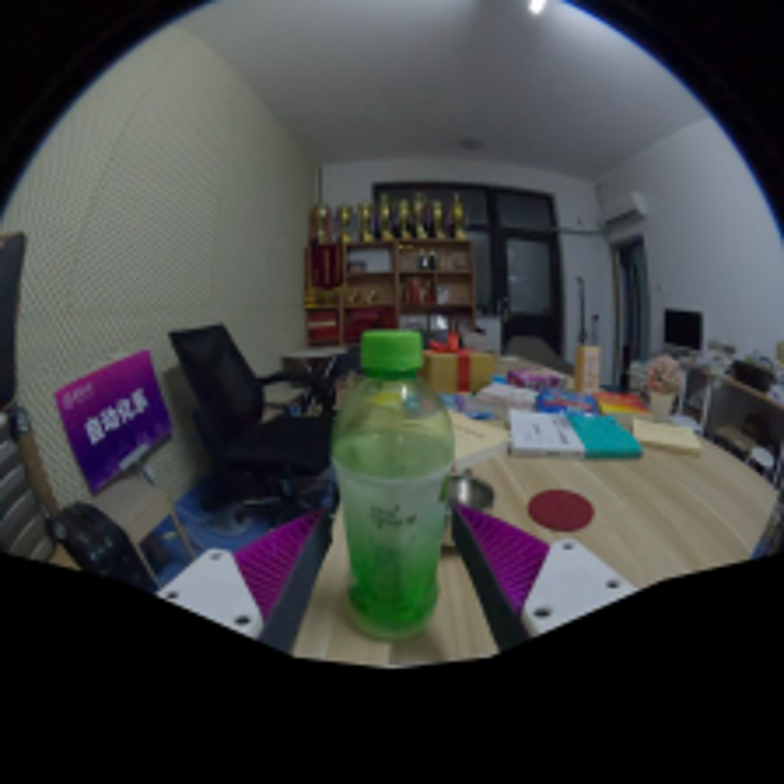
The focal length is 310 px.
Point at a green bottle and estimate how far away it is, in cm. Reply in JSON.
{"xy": [393, 442], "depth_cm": 13.0}
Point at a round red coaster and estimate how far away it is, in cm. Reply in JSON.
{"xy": [558, 509], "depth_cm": 31.3}
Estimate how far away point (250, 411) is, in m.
1.355
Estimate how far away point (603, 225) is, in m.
2.814
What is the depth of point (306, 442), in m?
1.257
